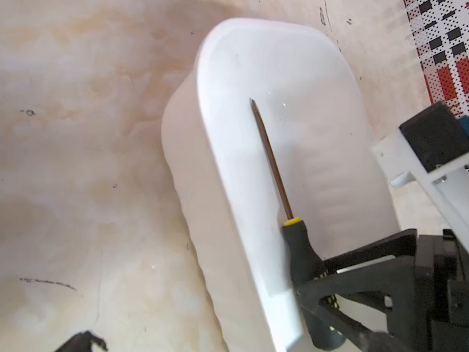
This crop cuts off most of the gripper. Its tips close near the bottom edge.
[request] Fingertips to the screwdriver, what's the distance? In cm, please.
[reply] about 14 centimeters
